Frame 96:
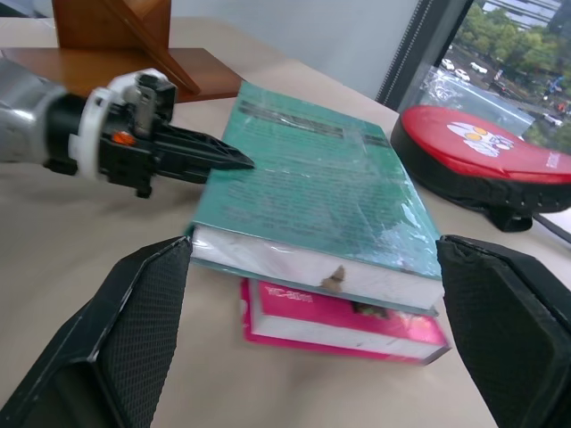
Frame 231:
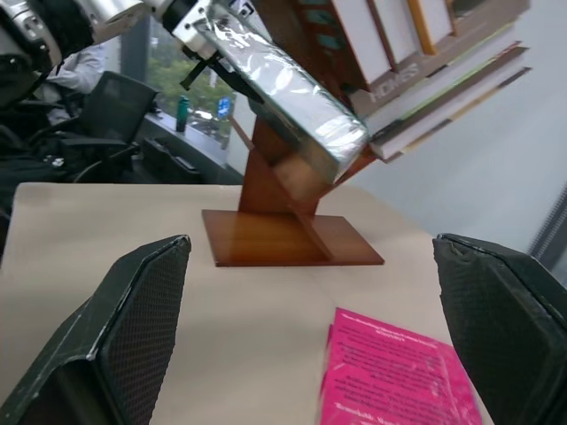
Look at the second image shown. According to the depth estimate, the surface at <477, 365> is 78 millimeters from the camera.
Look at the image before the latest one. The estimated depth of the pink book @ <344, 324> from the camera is 222 millimeters.
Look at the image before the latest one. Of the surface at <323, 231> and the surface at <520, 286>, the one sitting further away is the surface at <323, 231>.
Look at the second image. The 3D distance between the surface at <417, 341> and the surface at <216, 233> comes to 312 millimeters.
